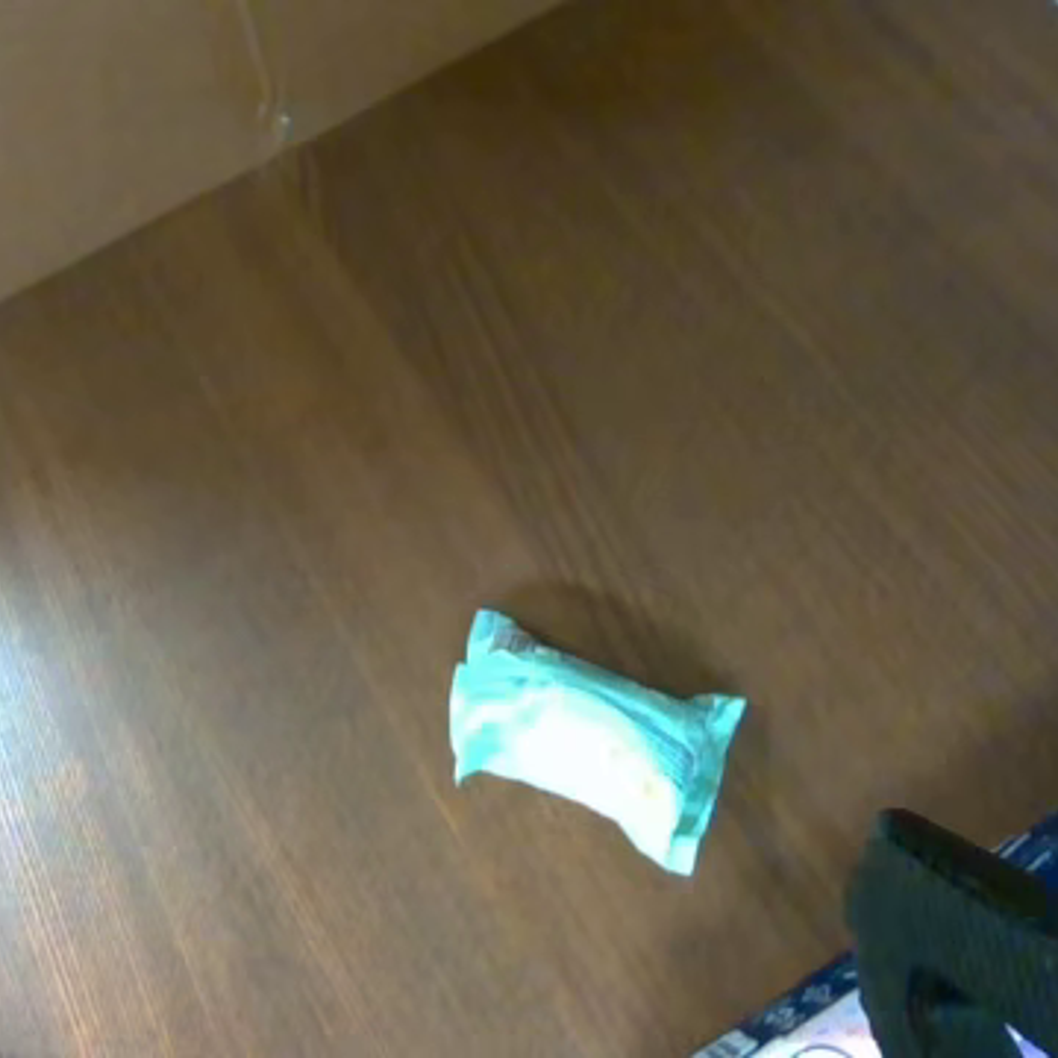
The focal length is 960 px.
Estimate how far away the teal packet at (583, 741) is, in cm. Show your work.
True size ~ 11.5 cm
Edges: (450, 695), (719, 789)
Size in the image = sqrt((719 - 450)**2 + (789 - 695)**2) = 285 px
Distance from the camera = focal length * true size / size in the image = 960 * 11.5 / 285 = 38.7 cm
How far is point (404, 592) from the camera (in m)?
0.457
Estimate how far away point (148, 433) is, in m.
0.502
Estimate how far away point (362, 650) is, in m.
0.450
